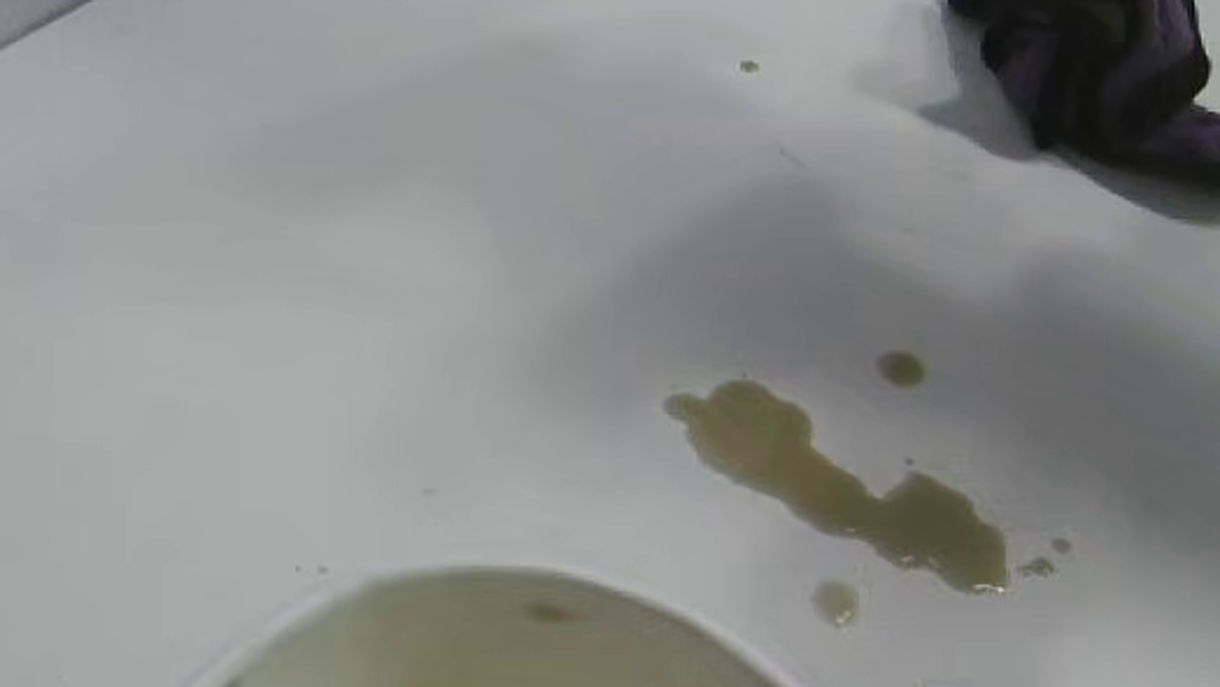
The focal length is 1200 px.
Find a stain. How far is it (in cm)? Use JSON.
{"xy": [748, 431], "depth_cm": 28.4}
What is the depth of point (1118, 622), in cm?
25.9
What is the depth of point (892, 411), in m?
0.29
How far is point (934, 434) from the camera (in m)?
0.29
